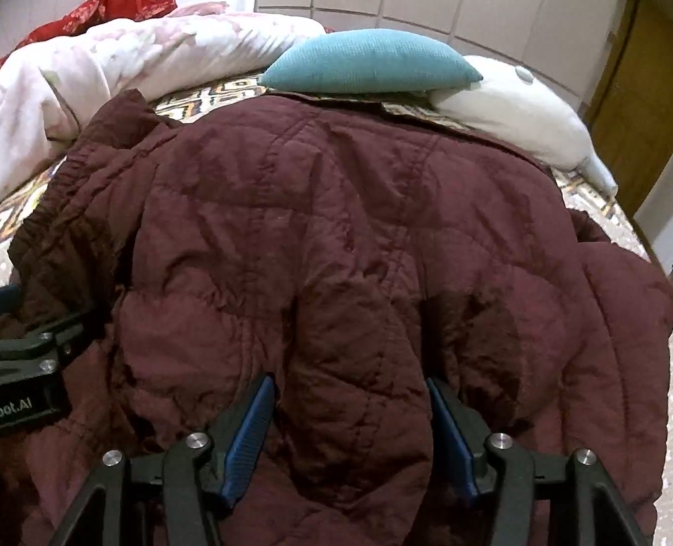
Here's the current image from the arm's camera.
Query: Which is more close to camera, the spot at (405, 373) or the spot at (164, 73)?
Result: spot at (405, 373)
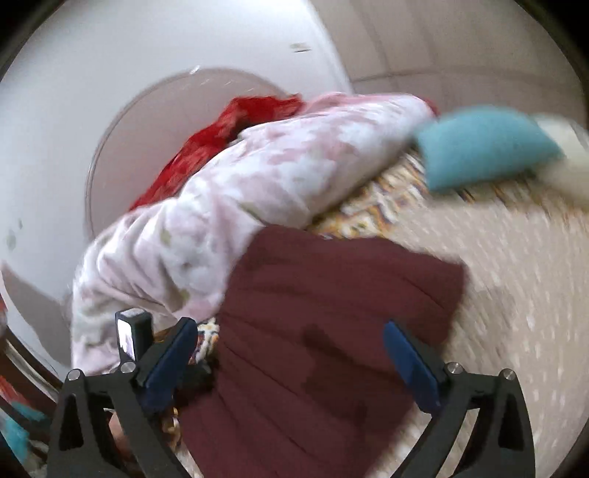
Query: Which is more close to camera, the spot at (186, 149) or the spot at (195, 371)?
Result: spot at (195, 371)
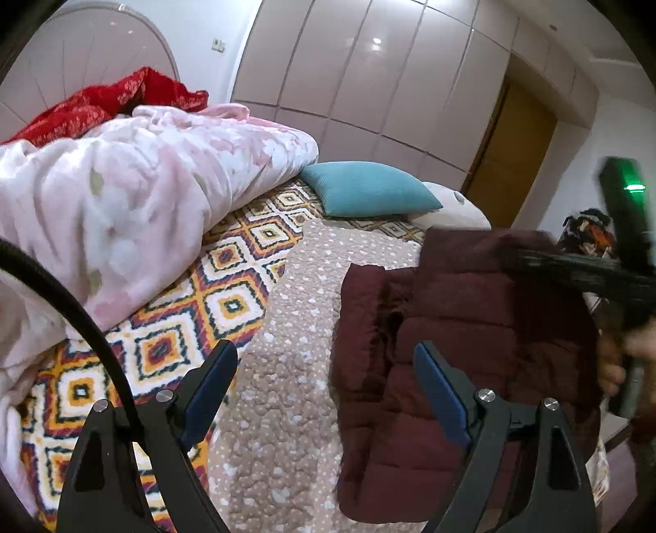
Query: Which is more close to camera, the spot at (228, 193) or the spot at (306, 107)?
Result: spot at (228, 193)
